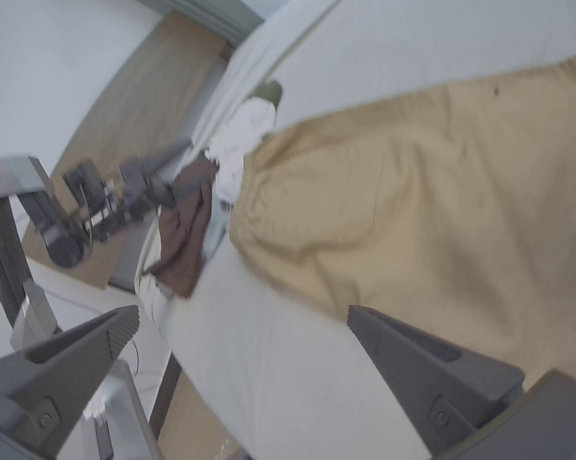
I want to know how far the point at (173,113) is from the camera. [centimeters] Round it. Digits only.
88
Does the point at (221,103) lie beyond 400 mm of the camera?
yes
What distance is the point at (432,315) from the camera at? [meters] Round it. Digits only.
0.16
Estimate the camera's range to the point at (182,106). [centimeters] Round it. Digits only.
91
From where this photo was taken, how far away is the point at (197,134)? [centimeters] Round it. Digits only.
85
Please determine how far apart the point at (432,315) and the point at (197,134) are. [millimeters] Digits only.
965
